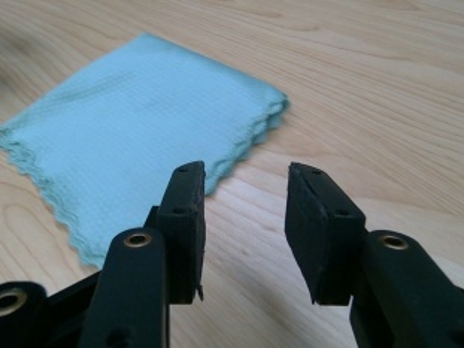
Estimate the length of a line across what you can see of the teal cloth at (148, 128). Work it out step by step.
Actual size ≈ 12.7 cm
Edge pixels: (46, 200), (234, 70)
Apparent size = √((234 − 46)² + (200 − 70)²) = 229 px
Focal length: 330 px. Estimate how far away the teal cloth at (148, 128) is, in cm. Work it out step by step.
Distance = focal length × actual size / apparent size = 330 × 12.7 / 229 = 18.3 cm
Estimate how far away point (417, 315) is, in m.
0.05
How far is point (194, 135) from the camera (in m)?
0.18
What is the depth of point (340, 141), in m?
0.17
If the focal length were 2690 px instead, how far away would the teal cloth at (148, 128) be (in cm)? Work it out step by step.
Distance = focal length × actual size / apparent size = 2690 × 12.7 / 229 = 149.2 cm
